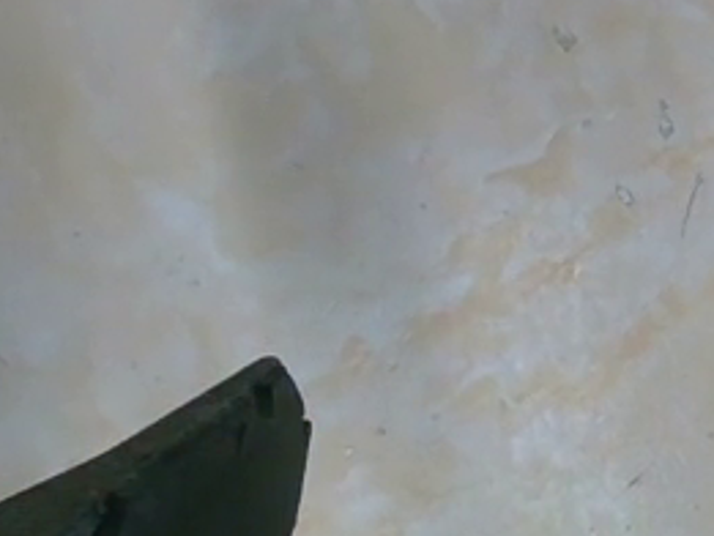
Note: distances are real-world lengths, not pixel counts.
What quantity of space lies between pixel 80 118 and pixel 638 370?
0.523ft

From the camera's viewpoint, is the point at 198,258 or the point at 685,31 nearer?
the point at 198,258

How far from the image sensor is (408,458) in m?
0.311

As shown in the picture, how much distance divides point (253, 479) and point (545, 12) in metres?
0.215

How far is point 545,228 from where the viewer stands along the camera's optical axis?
31.9 cm

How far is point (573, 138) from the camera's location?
32.0 cm

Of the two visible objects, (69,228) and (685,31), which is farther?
(685,31)

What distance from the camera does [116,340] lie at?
0.292 metres

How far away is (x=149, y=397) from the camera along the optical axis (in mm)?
294

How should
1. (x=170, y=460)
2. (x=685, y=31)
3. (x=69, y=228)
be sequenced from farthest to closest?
(x=685, y=31)
(x=69, y=228)
(x=170, y=460)

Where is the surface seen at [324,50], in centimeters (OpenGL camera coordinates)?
(-0.7, 5.4, -30.2)

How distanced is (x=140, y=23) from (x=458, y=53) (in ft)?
0.257

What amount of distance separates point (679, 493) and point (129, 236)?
0.166m

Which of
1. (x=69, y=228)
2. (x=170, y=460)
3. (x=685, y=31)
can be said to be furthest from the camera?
(x=685, y=31)

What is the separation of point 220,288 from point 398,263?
0.146ft

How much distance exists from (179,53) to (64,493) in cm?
19.8

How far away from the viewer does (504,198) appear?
0.315 metres

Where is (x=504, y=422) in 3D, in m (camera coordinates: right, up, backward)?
(0.040, -0.041, -0.317)

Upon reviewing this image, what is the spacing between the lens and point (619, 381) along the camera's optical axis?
326 mm

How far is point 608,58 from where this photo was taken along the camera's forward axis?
12.70 inches

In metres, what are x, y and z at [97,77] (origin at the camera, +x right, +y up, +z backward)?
(-0.058, 0.044, -0.289)

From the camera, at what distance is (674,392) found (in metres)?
0.330
